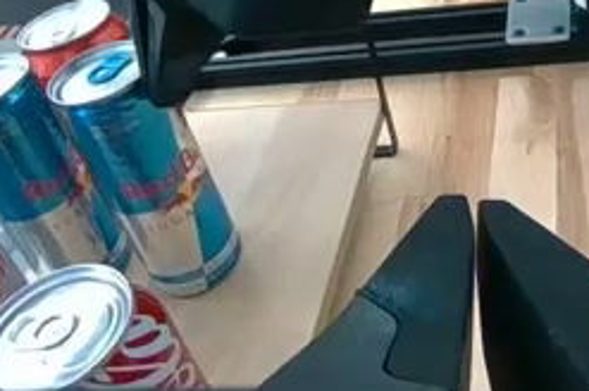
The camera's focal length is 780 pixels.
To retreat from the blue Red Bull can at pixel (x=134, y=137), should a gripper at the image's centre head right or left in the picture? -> right
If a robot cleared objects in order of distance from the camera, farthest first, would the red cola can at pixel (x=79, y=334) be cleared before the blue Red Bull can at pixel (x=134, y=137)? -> no
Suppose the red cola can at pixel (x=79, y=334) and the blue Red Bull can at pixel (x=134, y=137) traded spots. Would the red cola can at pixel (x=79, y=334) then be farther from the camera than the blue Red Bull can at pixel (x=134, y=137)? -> yes
